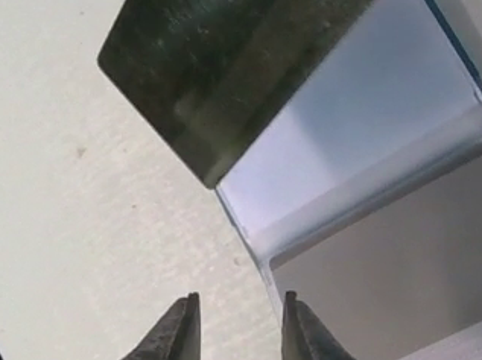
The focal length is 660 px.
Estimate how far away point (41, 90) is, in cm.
29.6
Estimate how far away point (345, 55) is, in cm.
22.7
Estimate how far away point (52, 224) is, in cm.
29.6
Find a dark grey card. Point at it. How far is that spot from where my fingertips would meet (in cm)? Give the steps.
Where the fingertips would meet: pixel (238, 311), depth ≈ 14.9 cm
Dark grey card: pixel (435, 260), depth ≈ 20.8 cm
Ahead = object depth − fingertip depth = 20.8 − 14.9 = 5.9 cm
Right of the fingertips ≈ 6.2 cm
Down from the fingertips ≈ -0.9 cm
Straight-line distance = √(ahead² + right² + down²) = √(5.9² + 6.2² + (-0.9)²) = 8.6 cm
